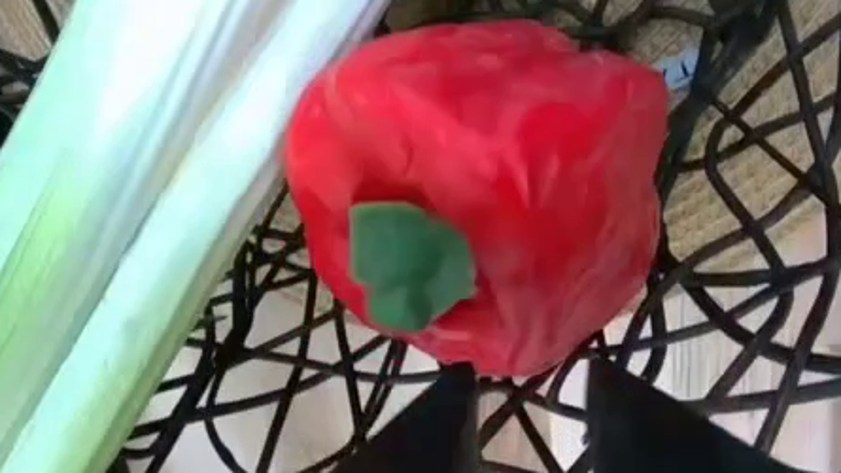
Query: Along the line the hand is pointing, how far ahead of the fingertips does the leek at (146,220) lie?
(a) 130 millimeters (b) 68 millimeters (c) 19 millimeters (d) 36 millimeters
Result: c
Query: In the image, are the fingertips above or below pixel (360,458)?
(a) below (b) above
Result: b
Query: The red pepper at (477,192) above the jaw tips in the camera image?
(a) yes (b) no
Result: a
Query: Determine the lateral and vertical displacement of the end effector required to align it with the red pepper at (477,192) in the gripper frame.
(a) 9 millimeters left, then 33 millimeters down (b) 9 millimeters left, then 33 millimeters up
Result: b
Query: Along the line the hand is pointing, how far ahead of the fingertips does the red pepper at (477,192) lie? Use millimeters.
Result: 10 millimeters
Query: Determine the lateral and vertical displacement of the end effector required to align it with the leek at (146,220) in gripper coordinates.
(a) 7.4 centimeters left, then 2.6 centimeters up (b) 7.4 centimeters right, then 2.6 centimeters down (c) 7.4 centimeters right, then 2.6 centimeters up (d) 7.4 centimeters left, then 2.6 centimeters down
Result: a
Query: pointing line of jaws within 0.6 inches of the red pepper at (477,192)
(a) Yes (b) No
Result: b
